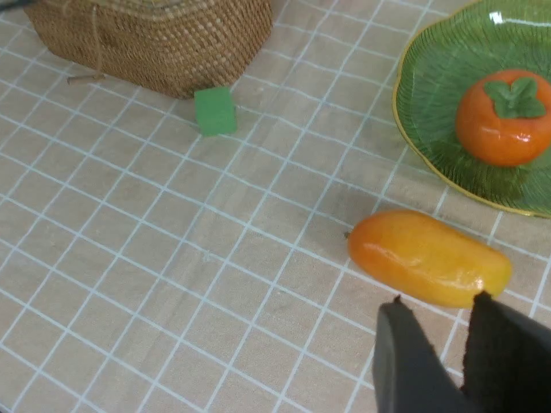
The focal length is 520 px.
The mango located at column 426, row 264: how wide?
6.2cm.
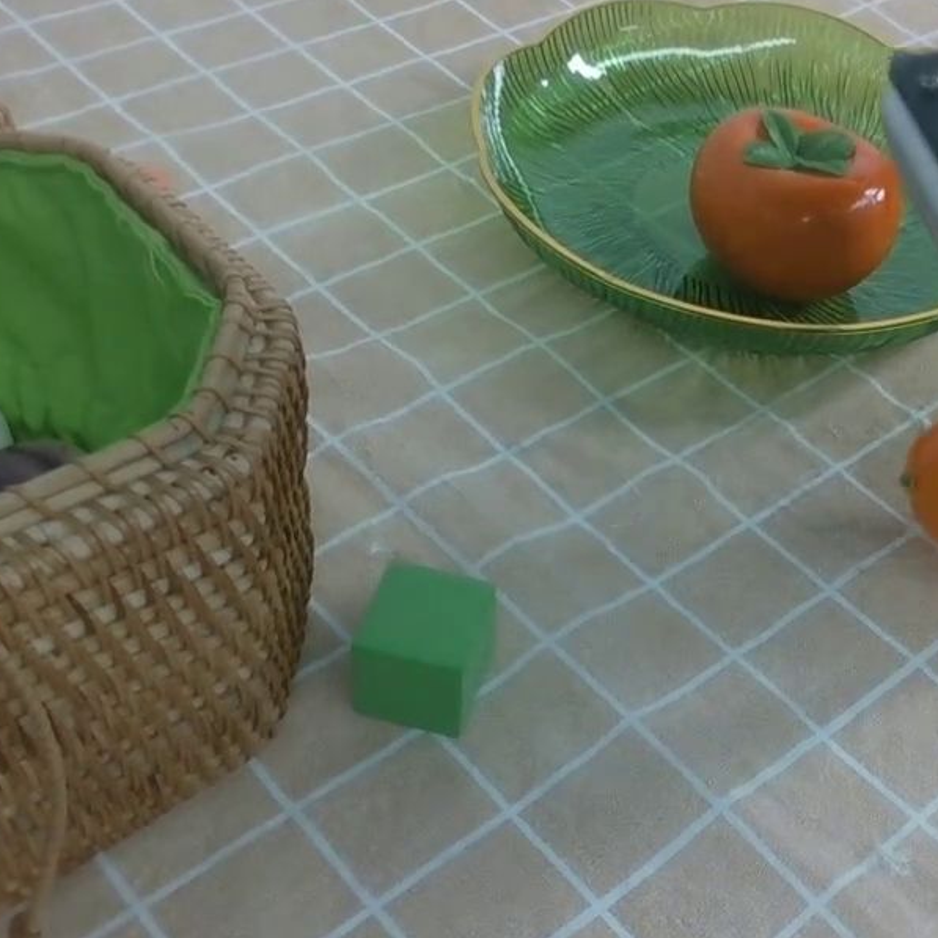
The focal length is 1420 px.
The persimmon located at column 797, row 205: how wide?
8.9cm.
